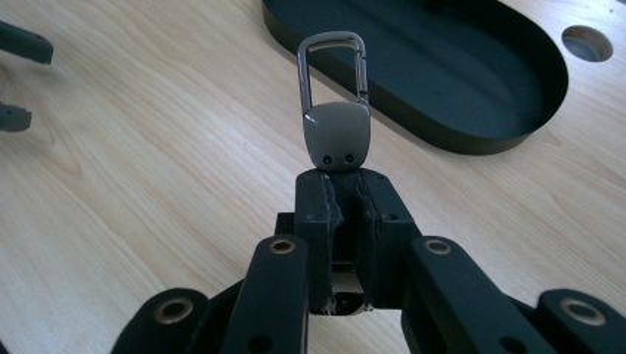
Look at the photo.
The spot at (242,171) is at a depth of 25.4 cm.
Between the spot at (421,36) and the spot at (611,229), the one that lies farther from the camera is the spot at (421,36).
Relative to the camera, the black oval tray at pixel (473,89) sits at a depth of 29.1 cm.
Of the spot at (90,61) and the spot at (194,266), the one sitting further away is the spot at (90,61).
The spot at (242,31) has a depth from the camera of 31.2 cm.
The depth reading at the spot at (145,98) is 27.8 cm.
